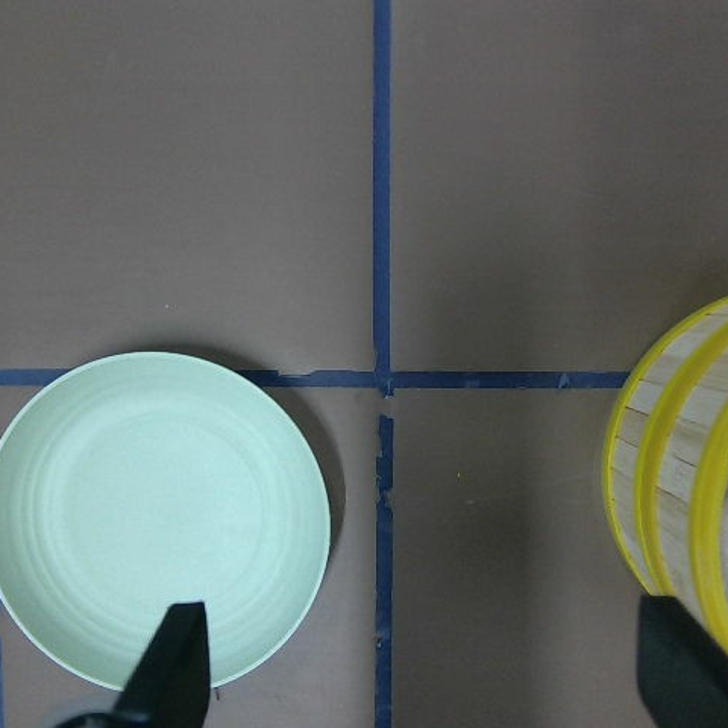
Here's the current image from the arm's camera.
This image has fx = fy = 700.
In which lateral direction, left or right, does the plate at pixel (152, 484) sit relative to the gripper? Left
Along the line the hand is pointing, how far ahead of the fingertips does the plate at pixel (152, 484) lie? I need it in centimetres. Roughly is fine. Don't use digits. Twenty-six centimetres
